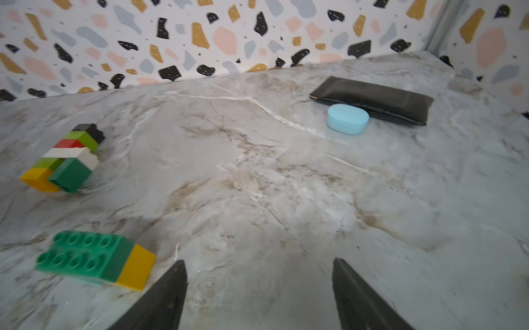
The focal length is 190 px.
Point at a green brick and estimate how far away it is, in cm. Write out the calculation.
Pixel: (87, 256)
Opposite edges: (50, 247), (125, 262)
Size in the image = sqrt((125 - 50)**2 + (262 - 247)**2) = 76 px
Actual size ~ 6.4 cm
Distance from the camera = focal length * actual size / size in the image = 190 * 6.4 / 76 = 16.0 cm
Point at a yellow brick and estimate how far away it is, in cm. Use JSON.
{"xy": [133, 277], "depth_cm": 17.4}
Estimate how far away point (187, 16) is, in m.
0.421
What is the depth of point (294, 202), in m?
0.227
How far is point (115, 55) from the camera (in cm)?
47.3
